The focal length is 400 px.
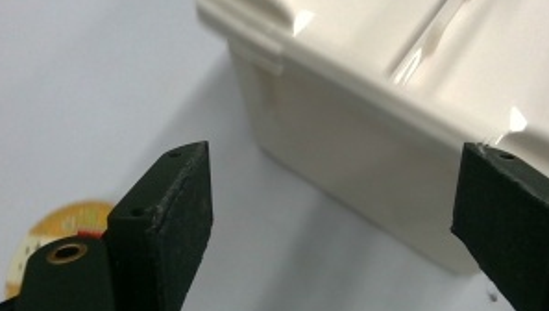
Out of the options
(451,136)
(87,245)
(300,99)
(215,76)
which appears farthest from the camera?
(215,76)

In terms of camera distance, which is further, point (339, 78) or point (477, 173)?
point (339, 78)

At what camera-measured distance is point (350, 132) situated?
17.5cm

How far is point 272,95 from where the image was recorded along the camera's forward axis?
19.4 centimetres

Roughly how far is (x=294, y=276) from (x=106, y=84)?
0.188 metres

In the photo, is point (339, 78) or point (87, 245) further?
point (339, 78)

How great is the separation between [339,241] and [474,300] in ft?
0.260

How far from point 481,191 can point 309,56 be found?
0.080m

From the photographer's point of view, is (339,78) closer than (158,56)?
Yes

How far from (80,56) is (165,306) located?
28.2 cm

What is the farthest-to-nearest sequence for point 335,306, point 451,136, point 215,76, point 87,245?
1. point 215,76
2. point 335,306
3. point 451,136
4. point 87,245

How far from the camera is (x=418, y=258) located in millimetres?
225

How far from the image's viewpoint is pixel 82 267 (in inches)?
2.56

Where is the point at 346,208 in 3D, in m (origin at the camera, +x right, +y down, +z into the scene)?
(0.044, 0.032, 0.240)

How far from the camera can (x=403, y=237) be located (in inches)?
8.85

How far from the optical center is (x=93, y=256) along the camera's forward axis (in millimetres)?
67

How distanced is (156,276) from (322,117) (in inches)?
4.82

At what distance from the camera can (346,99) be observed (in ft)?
0.483

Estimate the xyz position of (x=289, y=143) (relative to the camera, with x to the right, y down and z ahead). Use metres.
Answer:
(0.009, -0.007, 0.225)

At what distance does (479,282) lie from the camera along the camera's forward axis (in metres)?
0.217

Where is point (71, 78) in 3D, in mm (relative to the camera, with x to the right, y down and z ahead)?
(-146, -55, 296)

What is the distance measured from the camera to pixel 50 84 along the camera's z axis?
0.968ft

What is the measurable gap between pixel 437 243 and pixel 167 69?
0.214m
